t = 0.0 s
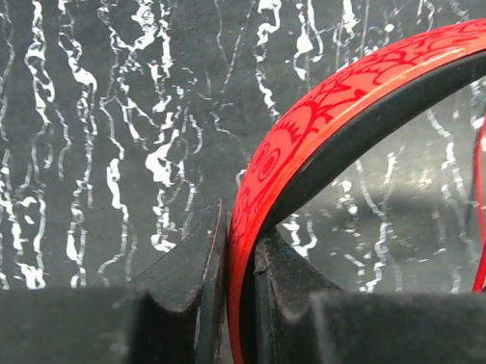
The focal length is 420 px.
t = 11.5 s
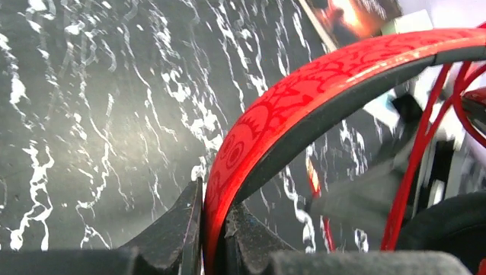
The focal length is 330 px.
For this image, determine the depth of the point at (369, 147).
23.8 in
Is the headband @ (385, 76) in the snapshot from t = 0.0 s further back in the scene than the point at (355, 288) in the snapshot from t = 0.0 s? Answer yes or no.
No
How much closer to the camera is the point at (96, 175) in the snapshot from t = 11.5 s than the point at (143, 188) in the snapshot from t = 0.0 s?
2.2 in
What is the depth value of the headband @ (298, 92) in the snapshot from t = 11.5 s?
3.9 in
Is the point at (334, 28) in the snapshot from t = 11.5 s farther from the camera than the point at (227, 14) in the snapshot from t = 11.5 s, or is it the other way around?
The point at (334, 28) in the snapshot from t = 11.5 s
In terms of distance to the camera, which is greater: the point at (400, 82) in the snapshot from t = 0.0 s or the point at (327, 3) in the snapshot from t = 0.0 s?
The point at (327, 3) in the snapshot from t = 0.0 s
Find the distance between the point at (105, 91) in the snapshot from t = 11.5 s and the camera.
15.5 in
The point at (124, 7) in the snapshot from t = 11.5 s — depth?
16.7 in
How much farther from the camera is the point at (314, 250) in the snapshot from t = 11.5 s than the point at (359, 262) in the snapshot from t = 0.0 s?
5.5 in
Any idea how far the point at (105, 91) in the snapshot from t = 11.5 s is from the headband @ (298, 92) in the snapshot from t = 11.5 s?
13.8 in
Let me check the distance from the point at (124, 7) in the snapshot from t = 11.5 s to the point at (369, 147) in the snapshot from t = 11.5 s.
18.2 in
